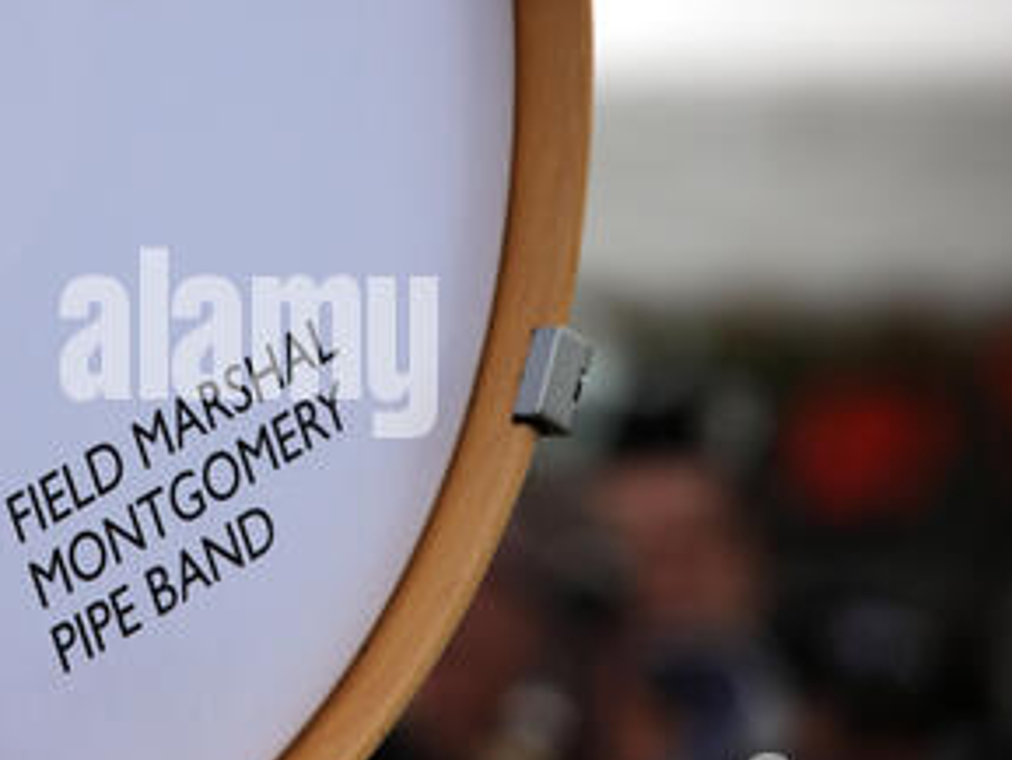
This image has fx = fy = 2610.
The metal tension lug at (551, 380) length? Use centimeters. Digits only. 4.8
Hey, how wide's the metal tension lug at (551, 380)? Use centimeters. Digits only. 2.6
